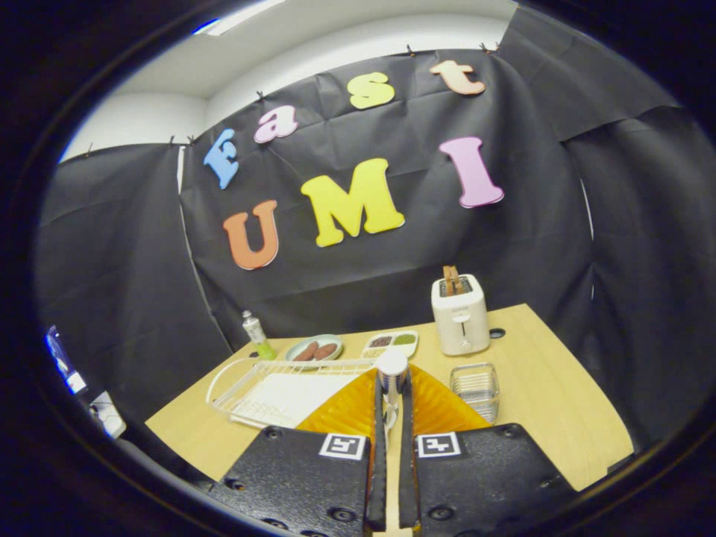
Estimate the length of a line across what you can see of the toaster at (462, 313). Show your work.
Actual size ~ 11.9 cm
Edges: (434, 320), (486, 309)
Size in the image = sqrt((486 - 434)**2 + (320 - 309)**2) = 53 px
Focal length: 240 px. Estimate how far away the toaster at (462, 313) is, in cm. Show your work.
Depth = focal length * actual size / size in the image = 240 * 11.9 / 53 = 53.9 cm
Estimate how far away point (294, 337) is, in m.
0.965
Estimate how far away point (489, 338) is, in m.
0.530
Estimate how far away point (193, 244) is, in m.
0.918
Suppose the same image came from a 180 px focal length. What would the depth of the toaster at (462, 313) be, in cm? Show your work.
Depth = focal length * actual size / size in the image = 180 * 11.9 / 53 = 40.4 cm
